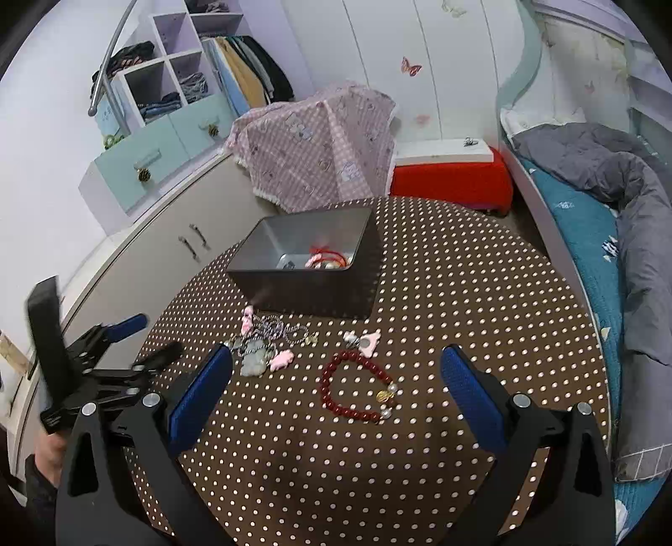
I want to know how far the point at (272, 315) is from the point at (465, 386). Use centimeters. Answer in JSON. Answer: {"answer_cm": 23.4}
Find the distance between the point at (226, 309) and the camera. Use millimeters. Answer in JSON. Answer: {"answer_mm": 315}
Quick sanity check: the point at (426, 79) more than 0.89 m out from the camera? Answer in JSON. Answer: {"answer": true}
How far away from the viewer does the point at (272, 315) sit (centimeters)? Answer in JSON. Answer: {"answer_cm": 28.3}
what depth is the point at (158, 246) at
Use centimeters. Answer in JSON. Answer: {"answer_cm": 71.3}
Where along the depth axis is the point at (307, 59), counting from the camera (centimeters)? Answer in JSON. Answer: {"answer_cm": 119.7}
